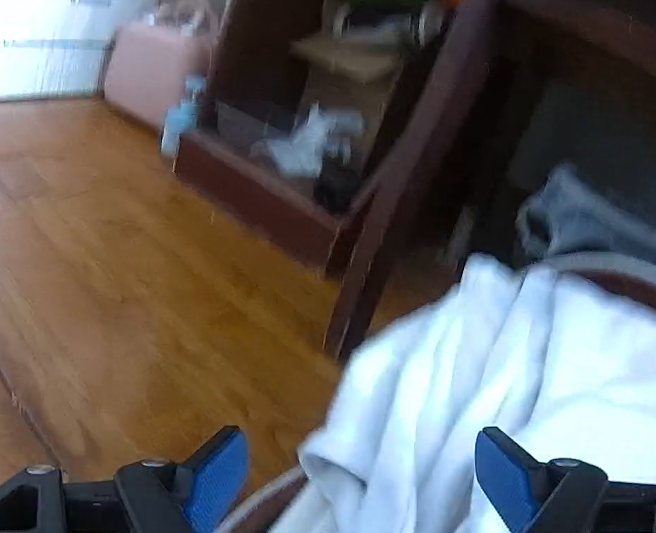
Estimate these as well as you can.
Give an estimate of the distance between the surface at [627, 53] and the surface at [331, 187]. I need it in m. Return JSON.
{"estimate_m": 0.451}
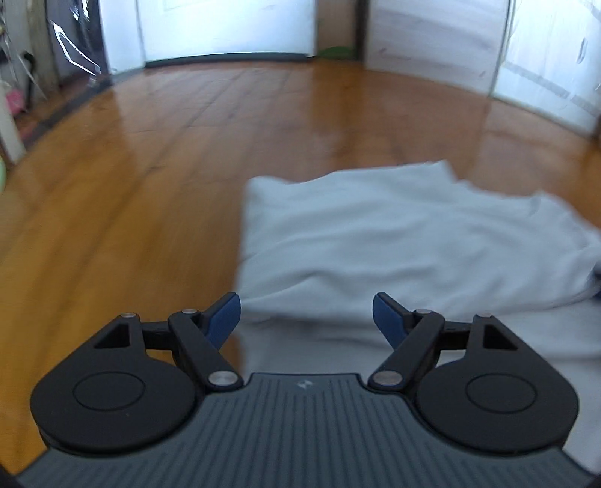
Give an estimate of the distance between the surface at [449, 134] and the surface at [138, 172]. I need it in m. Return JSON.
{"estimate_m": 0.532}
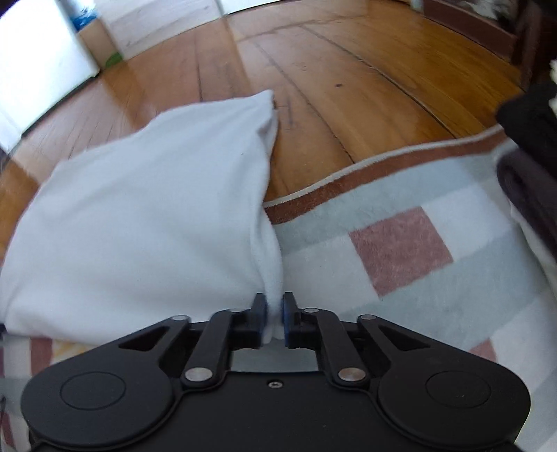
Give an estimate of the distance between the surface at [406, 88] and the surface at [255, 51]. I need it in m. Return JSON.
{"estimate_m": 0.308}
